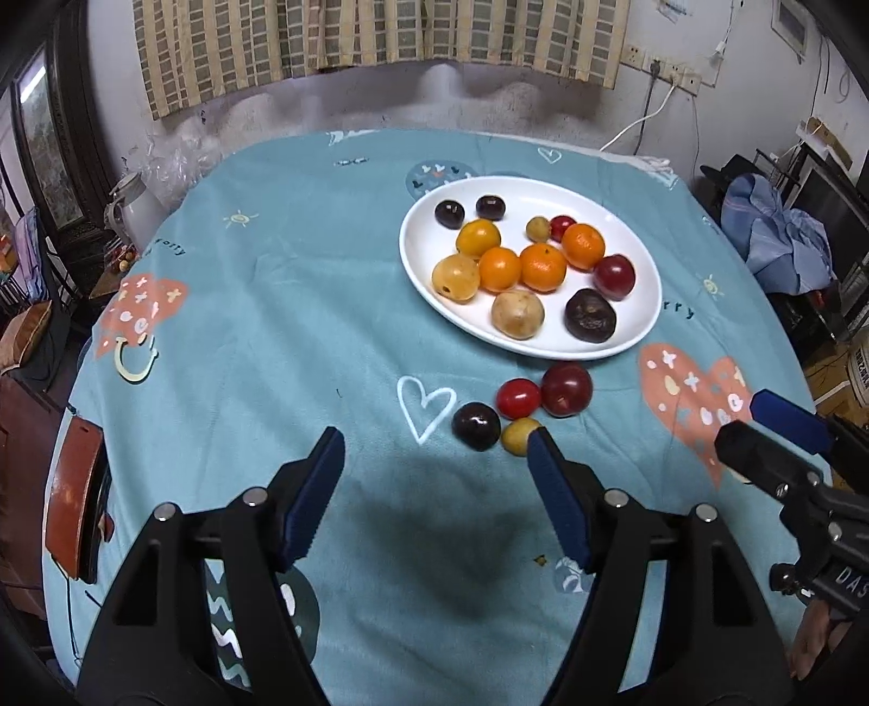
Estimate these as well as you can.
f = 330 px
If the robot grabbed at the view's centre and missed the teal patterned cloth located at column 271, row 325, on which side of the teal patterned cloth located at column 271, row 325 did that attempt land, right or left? right
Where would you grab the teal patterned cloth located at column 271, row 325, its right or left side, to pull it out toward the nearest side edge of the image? left
